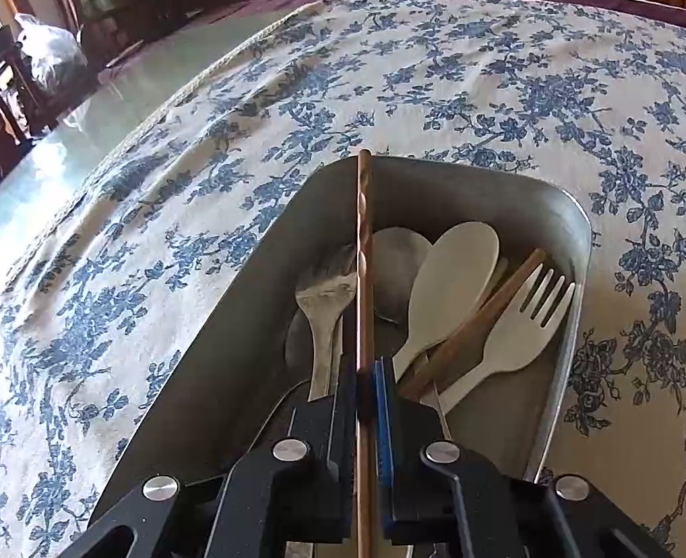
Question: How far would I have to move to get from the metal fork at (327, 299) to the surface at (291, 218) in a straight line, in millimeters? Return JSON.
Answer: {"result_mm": 39}

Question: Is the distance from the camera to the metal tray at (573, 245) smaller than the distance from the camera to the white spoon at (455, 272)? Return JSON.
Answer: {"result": true}

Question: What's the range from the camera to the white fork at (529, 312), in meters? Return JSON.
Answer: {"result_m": 0.160}

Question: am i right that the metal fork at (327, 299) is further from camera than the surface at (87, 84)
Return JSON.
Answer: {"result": false}

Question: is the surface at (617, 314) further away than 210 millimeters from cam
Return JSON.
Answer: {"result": false}

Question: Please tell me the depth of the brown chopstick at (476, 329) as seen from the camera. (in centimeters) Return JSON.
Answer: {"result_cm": 16.1}

